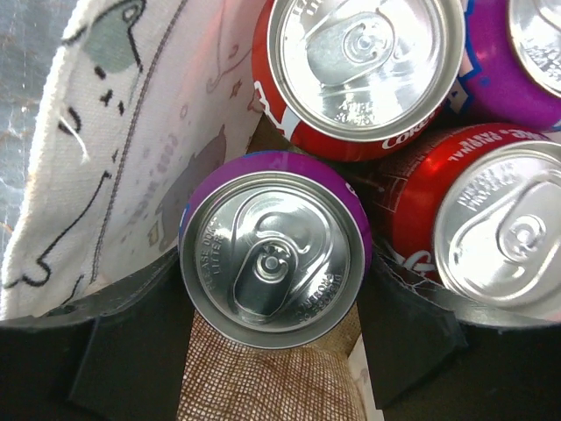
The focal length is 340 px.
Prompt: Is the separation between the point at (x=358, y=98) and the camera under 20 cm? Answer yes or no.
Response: yes

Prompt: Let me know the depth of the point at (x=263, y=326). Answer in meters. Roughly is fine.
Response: About 0.11 m from the camera.

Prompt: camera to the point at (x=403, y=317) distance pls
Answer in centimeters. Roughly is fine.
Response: Roughly 9 cm from the viewpoint.

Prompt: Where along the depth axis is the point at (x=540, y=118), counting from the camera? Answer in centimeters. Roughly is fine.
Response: It's 10 cm away.

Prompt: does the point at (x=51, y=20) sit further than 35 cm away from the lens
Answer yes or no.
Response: no

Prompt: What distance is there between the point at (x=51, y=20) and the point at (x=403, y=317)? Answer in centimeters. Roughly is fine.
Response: Roughly 25 cm in a straight line.

